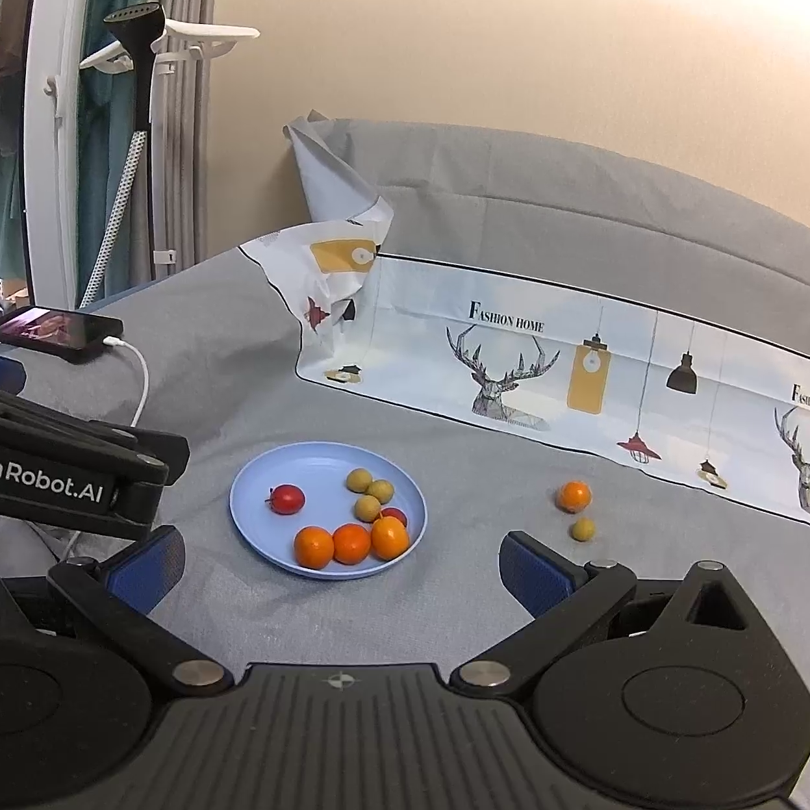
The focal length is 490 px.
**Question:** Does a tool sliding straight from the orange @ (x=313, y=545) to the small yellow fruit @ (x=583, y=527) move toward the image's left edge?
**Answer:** no

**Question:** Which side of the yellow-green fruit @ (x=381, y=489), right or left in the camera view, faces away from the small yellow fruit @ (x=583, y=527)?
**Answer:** left

